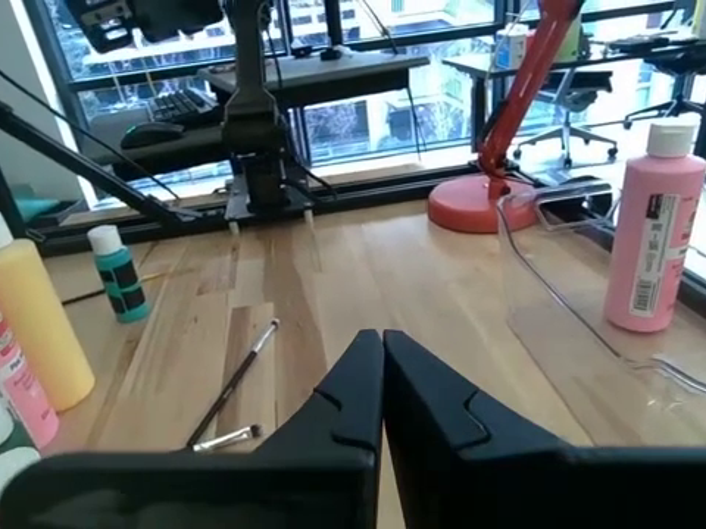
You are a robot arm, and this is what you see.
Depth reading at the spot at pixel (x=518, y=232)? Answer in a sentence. Along the camera's viewing axis, the spot at pixel (x=518, y=232) is 58 cm out.
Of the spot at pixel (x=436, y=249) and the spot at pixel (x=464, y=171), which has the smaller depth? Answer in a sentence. Between the spot at pixel (x=464, y=171) and the spot at pixel (x=436, y=249), the nearer to the camera turns out to be the spot at pixel (x=436, y=249).
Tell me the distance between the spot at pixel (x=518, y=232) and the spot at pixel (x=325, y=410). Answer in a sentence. As the crow flies, the spot at pixel (x=518, y=232) to the spot at pixel (x=325, y=410) is 56 cm.
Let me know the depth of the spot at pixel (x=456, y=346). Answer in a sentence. Along the camera's viewing axis, the spot at pixel (x=456, y=346) is 40 cm out.
